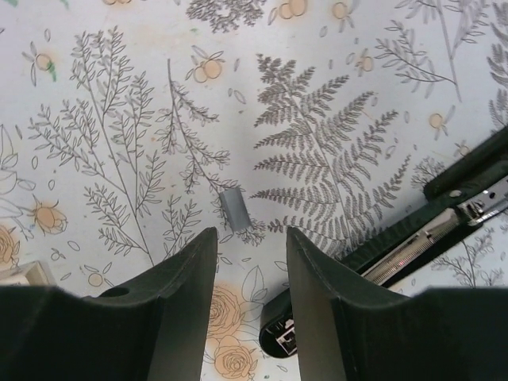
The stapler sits 0.174 meters from the camera.
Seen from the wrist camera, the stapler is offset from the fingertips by 0.122 meters to the right.
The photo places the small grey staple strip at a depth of 0.193 meters.
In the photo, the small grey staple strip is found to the left of the gripper.
